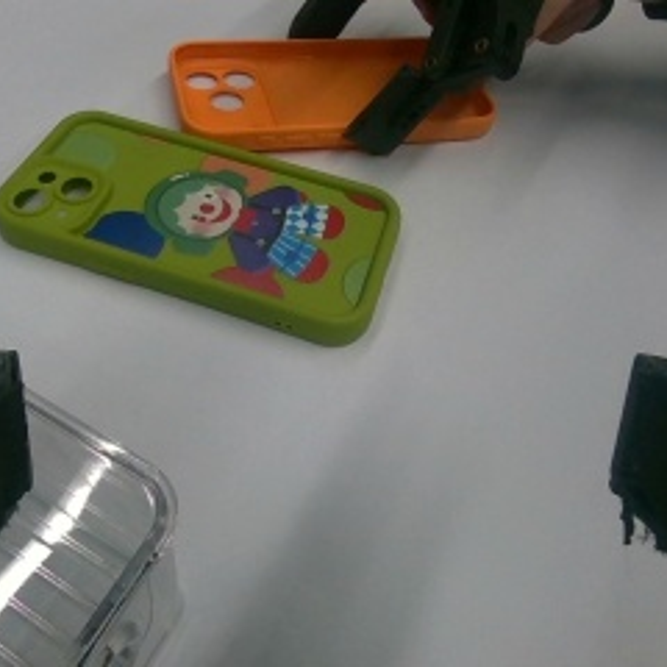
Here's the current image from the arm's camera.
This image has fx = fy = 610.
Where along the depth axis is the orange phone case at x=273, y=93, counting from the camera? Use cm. The orange phone case at x=273, y=93 sits about 30 cm away.
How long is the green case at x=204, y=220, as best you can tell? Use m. 0.15 m or so.
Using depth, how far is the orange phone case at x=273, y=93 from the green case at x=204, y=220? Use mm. roughly 105 mm
